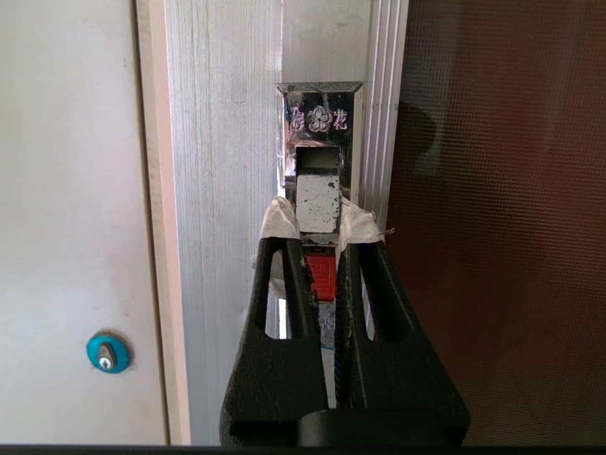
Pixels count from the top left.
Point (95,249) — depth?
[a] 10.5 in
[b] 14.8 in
b
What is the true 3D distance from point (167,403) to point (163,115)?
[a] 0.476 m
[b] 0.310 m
b
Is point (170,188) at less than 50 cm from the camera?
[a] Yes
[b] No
a
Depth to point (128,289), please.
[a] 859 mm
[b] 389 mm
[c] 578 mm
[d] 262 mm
b
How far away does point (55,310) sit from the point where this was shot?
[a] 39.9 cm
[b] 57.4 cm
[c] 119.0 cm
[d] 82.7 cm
a
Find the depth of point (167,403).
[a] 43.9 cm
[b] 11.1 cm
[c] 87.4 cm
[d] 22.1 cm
a
